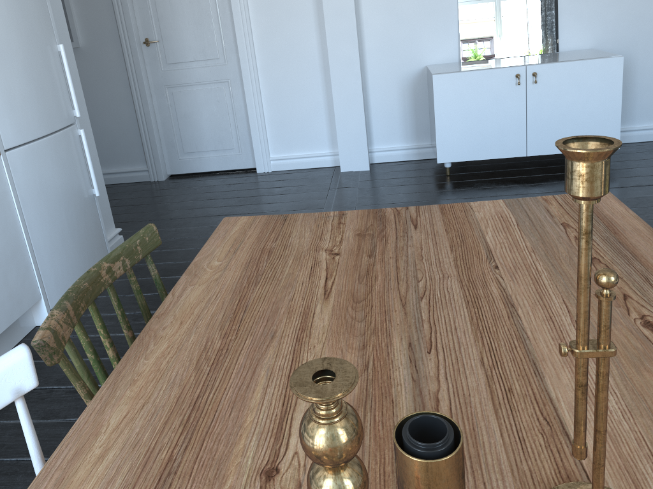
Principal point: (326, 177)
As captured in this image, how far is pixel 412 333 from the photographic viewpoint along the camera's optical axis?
0.93 m

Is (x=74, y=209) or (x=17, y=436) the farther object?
(x=74, y=209)

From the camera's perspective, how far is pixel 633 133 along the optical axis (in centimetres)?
424

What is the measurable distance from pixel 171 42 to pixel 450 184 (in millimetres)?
2426

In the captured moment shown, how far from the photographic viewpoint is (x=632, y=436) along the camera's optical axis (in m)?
0.68

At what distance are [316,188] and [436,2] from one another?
5.30ft

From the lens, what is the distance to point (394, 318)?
0.98m

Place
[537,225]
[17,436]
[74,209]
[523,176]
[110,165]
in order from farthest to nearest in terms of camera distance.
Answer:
[110,165] → [523,176] → [74,209] → [17,436] → [537,225]

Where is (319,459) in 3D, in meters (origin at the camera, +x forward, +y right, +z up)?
(0.45, -0.01, -0.23)

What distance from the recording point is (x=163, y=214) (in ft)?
12.7

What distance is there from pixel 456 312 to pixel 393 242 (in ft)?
1.08

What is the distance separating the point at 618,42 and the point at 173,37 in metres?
3.34

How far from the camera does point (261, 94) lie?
4.43 m

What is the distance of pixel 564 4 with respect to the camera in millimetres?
4027

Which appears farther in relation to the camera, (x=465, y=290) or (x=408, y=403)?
(x=465, y=290)

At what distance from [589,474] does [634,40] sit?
415 centimetres

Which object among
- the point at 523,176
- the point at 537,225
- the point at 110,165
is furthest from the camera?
the point at 110,165

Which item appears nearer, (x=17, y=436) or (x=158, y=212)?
(x=17, y=436)

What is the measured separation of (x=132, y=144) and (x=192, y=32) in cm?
107

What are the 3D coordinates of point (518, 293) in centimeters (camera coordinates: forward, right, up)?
(102, 35, -21)

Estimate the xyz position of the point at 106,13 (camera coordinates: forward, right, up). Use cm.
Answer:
(436, -171, 128)

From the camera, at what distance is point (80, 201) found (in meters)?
2.83

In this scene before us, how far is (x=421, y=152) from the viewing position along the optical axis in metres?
4.43
